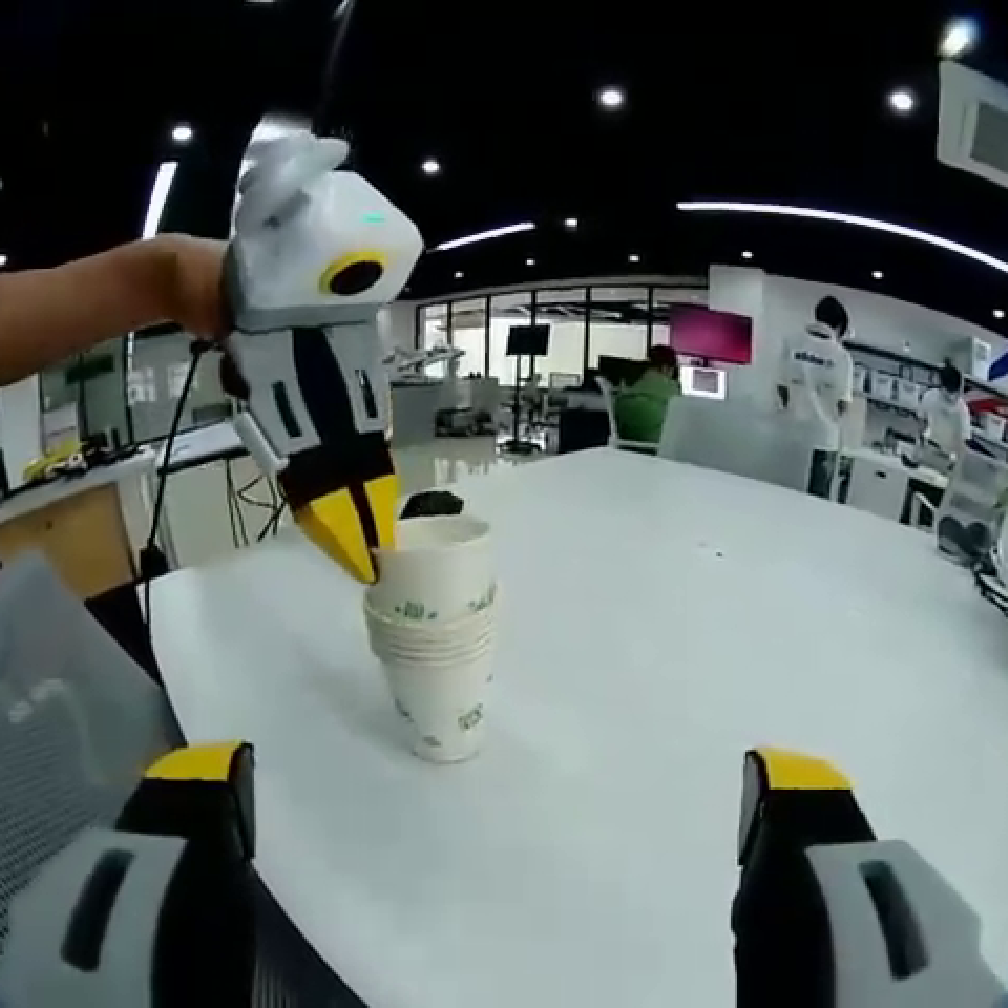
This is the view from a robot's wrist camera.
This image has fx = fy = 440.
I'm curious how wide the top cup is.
5.5 centimeters
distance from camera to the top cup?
20.2 centimeters
